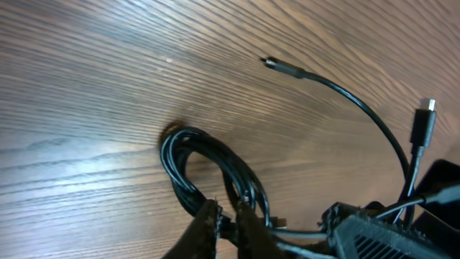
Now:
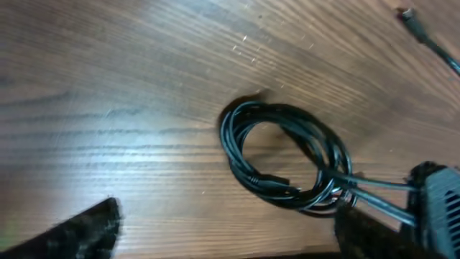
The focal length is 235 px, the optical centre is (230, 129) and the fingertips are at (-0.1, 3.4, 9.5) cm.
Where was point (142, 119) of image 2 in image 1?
[70, 148]
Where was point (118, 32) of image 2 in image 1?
[27, 64]
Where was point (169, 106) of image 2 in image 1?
[99, 132]
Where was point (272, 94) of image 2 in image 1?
[206, 110]
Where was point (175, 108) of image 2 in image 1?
[106, 134]
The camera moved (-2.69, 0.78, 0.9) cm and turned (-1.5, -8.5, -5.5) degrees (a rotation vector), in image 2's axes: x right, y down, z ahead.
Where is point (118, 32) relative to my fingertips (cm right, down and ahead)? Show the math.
Same point in image 1: (27, 64)
Lens distortion: small
With the camera's turn undone = (27, 64) rotated by (1.5, 8.5, 5.5) degrees = (86, 49)
Parallax in x = 86 − 118 = -32 px
Pixels from centre = 86 − 230 = -144 px
Depth = (focal length × move right − pixels from centre × move ahead) ÷ parallax = (235 × (-2.69) − (-144) × 0.9) ÷ (-32) = (-632.15 − (-129.6)) ÷ (-32) = -502.55 ÷ (-32) = 15.7 cm
Right of the camera ≈ -7.6 cm
Down from the camera ≈ -6.6 cm
From the fingertips = (right, down, depth) − fingertips = (-7.6, -6.6, 15.7) − (-0.1, 3.4, 9.5) = (-7.5, -10.0, 6.2) cm
Would closing now pinch that exact spot? no
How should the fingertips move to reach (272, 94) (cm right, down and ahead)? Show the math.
Same point in image 1: (206, 110)
Lens distortion: small
With the camera's turn undone = (206, 110) rotated by (1.5, 8.5, 5.5) degrees = (243, 103)
Parallax in x = 243 − 272 = -29 px
Pixels from centre = 243 − 230 = 13 px
Depth = (focal length × move right − pixels from centre × move ahead) ÷ parallax = (235 × (-2.69) − 13 × 0.9) ÷ (-29) = (-632.15 − 11.7) ÷ (-29) = -643.85 ÷ (-29) = 22.2 cm
Right of the camera = (x − centre x) × depth ÷ focal length = (272 − 230) × 22.2 ÷ 235 = 4.0 cm
Down from the camera = (y − centre y) × depth ÷ focal length = (94 − 129) × 22.2 ÷ 235 = -3.3 cm
From the fingertips = (right, down, depth) − fingertips = (4.0, -3.3, 22.2) − (-0.1, 3.4, 9.5) = (4.1, -6.7, 12.7) cm
Would closing now pinch that exact spot? no
